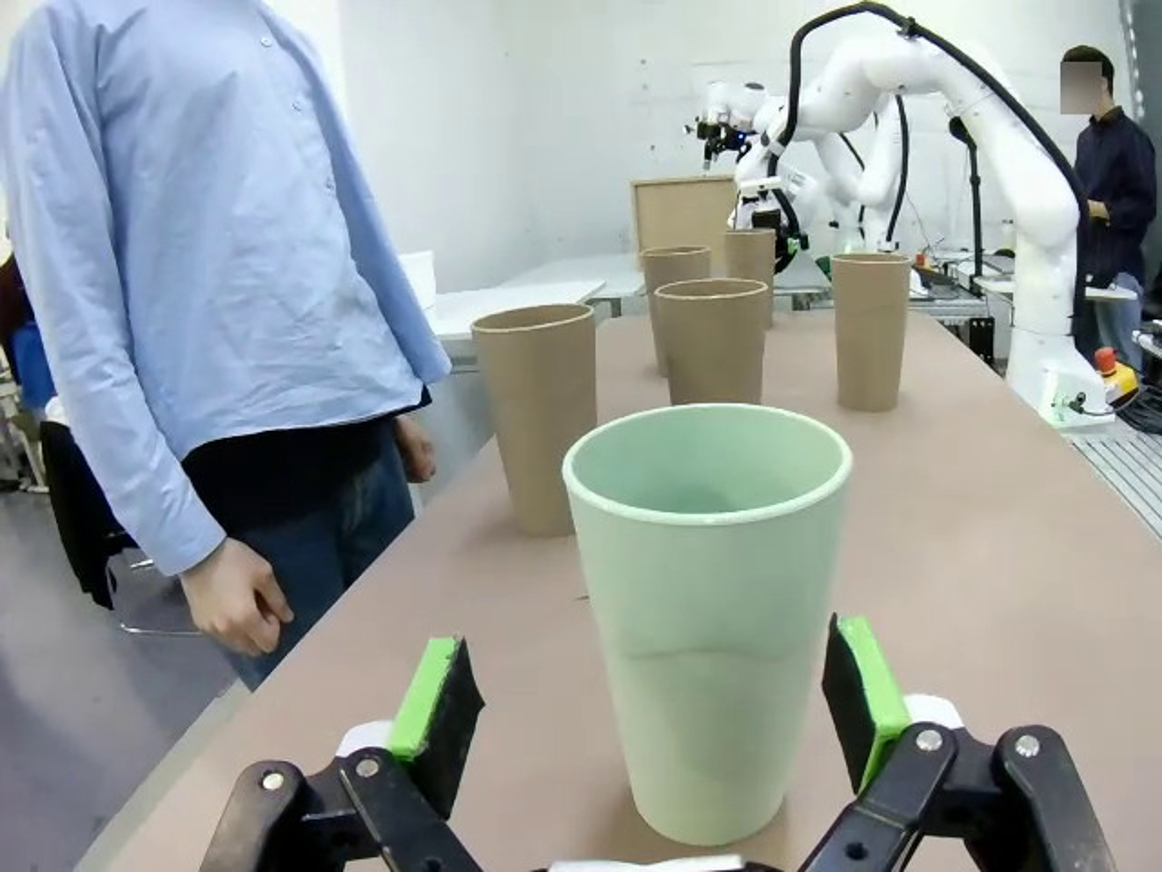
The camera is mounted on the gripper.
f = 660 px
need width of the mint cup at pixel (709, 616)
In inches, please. 2.8
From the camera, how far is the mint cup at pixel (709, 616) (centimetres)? 17.0
